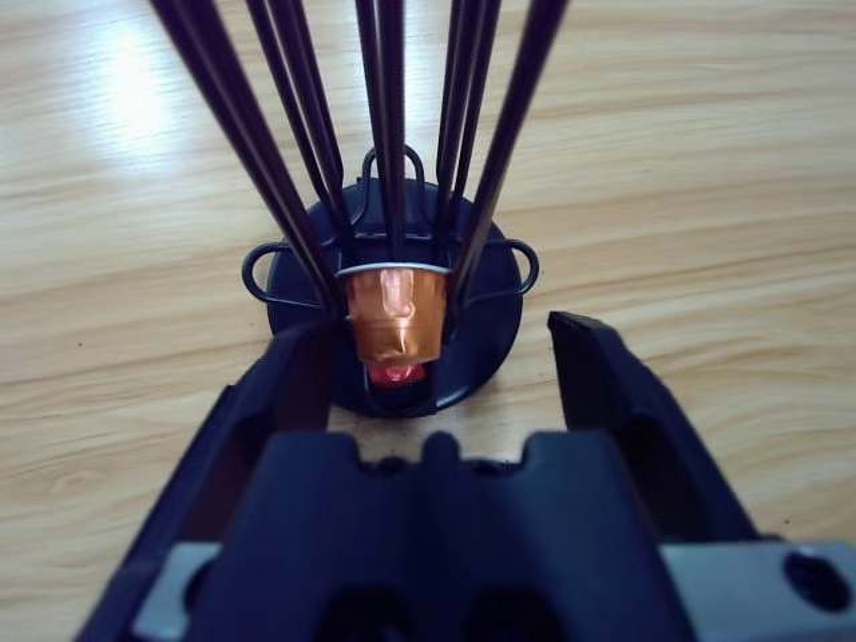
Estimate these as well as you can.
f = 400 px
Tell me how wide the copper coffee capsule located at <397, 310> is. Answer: Roughly 2.6 centimetres.
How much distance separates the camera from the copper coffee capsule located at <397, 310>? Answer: Roughly 10.5 centimetres.
